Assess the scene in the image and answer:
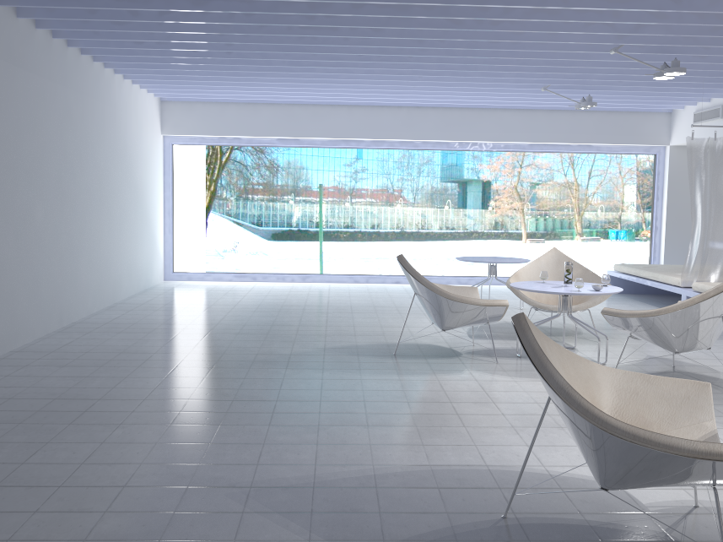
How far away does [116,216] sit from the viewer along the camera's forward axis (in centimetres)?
811

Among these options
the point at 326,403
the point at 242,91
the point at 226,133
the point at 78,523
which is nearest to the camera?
the point at 78,523

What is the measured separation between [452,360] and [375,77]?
382 centimetres

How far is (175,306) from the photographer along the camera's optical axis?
800 cm

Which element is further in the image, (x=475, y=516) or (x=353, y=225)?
(x=353, y=225)

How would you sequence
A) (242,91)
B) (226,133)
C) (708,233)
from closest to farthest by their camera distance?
(708,233), (242,91), (226,133)

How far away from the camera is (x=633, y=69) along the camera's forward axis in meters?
7.45

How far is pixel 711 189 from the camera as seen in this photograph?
7639mm

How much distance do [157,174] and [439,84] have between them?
399 centimetres

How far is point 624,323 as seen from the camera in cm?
488

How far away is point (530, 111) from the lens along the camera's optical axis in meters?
10.3

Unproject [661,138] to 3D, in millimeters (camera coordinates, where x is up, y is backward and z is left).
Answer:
(1832, -10364, -4168)

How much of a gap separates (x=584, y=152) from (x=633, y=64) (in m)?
3.46

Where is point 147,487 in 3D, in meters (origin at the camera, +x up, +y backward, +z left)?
(-0.86, -2.97, 0.85)

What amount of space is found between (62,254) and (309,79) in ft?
11.1

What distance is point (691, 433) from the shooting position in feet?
8.97

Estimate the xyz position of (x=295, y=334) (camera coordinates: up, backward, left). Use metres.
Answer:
(-0.54, -6.41, 0.56)

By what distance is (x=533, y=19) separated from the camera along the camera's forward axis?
5.32m

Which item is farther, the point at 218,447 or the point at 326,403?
the point at 326,403

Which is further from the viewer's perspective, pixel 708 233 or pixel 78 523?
pixel 708 233

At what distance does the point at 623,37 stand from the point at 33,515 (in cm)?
545

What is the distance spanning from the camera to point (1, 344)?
537cm

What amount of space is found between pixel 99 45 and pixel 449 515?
17.9ft
